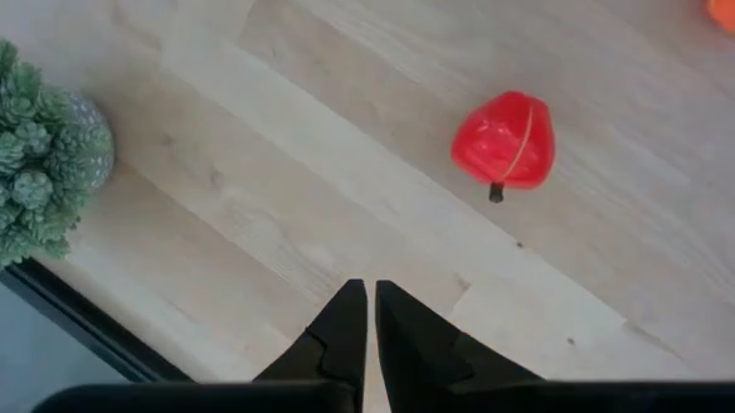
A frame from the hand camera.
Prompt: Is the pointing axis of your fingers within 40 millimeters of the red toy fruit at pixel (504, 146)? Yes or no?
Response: No.

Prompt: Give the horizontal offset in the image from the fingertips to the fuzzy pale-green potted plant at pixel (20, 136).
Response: Left by 203 millimeters.

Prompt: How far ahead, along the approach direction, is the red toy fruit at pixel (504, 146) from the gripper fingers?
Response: Roughly 133 millimeters.

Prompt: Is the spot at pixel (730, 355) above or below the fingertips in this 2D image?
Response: Below.

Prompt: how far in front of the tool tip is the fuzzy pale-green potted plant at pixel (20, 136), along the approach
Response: Roughly 154 millimeters.

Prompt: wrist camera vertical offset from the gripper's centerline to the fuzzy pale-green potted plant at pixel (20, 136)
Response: Up by 25 millimeters.

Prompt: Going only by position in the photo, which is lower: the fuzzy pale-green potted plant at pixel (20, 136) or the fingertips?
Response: The fingertips.

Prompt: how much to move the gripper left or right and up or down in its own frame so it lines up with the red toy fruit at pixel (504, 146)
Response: Right by 84 millimeters, up by 22 millimeters.

